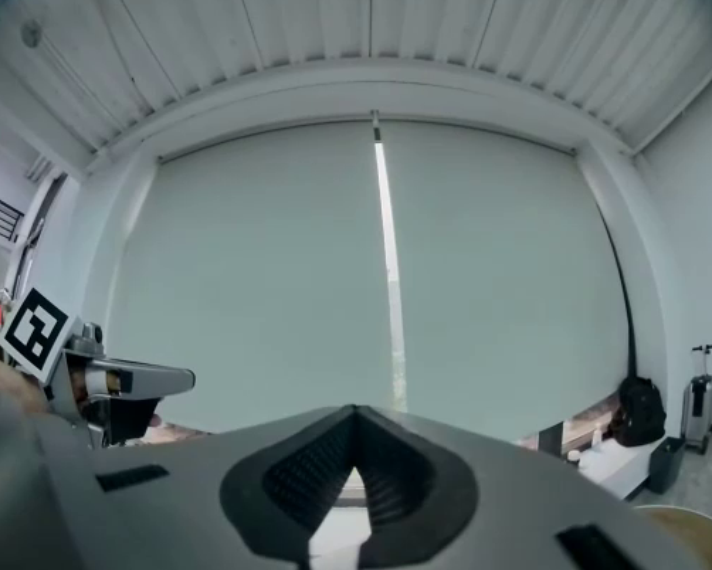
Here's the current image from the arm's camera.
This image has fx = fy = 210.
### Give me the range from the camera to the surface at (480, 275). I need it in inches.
approx. 35.5 inches

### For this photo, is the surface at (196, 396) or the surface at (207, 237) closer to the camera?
the surface at (196, 396)

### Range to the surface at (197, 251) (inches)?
approx. 39.3 inches

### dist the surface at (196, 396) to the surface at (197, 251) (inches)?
approx. 28.7 inches

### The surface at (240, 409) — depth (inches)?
approx. 30.1 inches

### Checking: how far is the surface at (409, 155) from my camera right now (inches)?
approx. 44.6 inches

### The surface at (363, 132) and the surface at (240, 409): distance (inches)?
approx. 64.8 inches

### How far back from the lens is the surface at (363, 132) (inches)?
approx. 47.7 inches

